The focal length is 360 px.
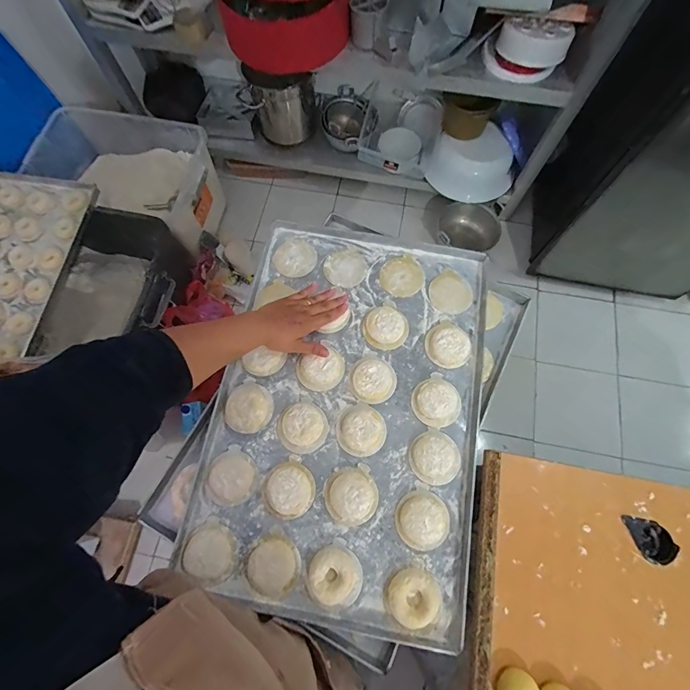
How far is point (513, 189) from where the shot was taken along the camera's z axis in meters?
1.36

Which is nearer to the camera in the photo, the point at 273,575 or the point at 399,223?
the point at 273,575

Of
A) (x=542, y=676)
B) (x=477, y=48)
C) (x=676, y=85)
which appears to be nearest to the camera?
(x=542, y=676)

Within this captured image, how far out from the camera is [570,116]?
1072 mm

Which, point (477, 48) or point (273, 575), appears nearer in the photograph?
point (273, 575)

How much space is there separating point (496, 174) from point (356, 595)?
1435 mm

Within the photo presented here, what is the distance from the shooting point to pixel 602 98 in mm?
1232

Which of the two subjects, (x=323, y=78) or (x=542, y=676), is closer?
(x=542, y=676)

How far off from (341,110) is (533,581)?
1.55 m

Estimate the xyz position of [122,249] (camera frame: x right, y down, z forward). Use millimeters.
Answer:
(-769, -329, 1239)

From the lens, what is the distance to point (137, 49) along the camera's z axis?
3.899 ft

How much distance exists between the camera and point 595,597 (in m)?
0.48

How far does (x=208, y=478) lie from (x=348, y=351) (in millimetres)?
288

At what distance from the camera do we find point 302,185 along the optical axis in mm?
1551

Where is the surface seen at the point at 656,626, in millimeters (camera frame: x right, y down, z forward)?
(414, 374, 477)

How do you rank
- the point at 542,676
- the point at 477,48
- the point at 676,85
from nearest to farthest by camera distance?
the point at 542,676 < the point at 477,48 < the point at 676,85

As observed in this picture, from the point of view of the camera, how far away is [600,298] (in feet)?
4.76

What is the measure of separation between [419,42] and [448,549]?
1238 millimetres

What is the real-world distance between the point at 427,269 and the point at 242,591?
57.3 centimetres

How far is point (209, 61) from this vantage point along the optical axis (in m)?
1.32

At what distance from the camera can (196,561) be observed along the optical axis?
487 mm

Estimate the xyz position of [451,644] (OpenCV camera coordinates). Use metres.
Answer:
(0.138, 0.389, 0.465)

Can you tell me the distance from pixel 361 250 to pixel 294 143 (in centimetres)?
105.0
